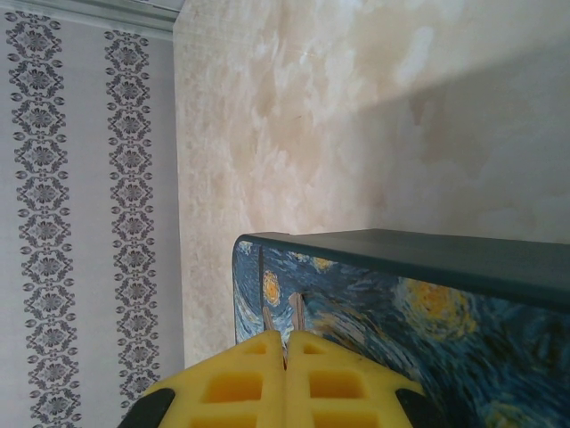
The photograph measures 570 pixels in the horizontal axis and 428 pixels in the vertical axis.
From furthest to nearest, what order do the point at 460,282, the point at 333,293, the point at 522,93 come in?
the point at 522,93 > the point at 333,293 > the point at 460,282

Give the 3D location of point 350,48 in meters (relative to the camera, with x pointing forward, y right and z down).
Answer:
(0.195, 0.037, -0.095)

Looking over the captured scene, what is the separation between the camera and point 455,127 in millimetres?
141

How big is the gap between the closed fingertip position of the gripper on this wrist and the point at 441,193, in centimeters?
9.7

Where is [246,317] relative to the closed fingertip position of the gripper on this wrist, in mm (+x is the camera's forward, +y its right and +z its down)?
(49, -16, 5)

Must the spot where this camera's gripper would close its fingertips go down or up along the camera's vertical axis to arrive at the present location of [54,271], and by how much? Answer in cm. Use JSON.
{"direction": "down", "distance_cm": 5.3}

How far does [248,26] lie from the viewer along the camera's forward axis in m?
0.313

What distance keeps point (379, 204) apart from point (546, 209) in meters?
0.077

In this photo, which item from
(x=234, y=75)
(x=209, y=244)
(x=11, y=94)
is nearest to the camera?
(x=234, y=75)

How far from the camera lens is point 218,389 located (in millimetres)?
71

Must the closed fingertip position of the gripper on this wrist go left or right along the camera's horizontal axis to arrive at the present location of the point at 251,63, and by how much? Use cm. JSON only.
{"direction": "left", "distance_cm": 3.1}

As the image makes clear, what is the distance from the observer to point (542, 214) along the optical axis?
0.376 feet

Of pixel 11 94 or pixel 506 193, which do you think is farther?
pixel 11 94

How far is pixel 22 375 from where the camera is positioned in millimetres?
560

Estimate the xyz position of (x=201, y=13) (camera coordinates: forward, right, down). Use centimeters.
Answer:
(43.6, -10.5, -25.6)

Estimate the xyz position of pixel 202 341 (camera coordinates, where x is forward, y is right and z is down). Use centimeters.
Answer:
(50.6, -12.0, 17.8)

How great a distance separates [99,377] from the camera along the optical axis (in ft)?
2.010

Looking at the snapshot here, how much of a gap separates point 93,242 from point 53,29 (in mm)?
347

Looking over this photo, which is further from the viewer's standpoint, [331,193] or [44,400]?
[44,400]

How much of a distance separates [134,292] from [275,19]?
536 mm

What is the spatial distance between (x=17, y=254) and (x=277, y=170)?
19.86 inches

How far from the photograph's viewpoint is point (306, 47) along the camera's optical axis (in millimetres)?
233

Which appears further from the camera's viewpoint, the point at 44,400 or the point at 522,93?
the point at 44,400

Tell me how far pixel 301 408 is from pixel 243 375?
0.056 feet

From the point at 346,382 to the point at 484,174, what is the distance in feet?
0.329

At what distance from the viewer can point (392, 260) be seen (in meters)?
0.074

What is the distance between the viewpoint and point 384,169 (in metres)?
0.177
